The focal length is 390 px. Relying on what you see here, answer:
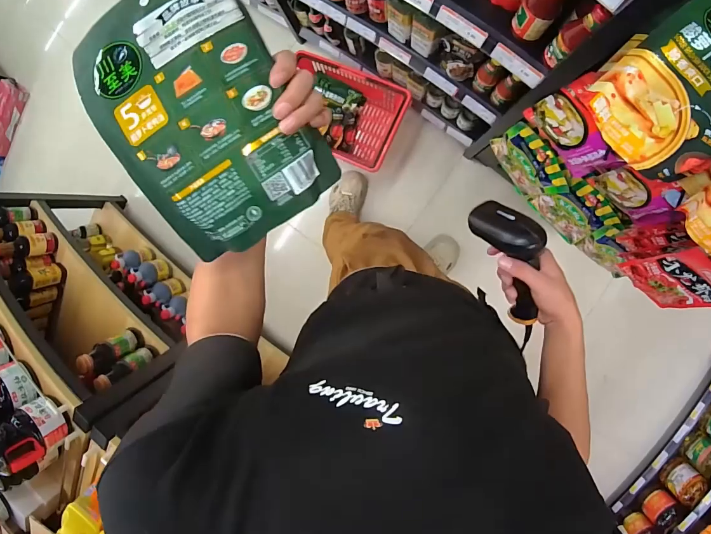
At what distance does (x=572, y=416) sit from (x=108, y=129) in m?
0.58

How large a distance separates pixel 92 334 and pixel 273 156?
2.738 feet

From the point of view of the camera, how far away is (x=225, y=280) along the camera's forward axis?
1.275ft

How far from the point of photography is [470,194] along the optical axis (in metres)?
1.30

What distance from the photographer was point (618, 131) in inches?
13.64

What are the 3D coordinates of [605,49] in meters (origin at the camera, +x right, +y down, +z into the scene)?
(0.287, -0.252, 0.336)

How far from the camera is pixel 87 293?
35.46 inches

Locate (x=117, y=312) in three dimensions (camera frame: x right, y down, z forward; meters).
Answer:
(-0.646, 0.133, 0.915)

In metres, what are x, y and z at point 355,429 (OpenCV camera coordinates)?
(-0.002, 0.098, 0.224)

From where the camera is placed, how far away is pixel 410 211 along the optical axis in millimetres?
1325

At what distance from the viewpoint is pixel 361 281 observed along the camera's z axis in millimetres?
565

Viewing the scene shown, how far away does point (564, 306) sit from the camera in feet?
1.40

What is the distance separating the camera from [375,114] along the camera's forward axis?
1.25 metres

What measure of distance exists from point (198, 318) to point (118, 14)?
302 mm

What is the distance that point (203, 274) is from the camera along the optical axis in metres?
0.39
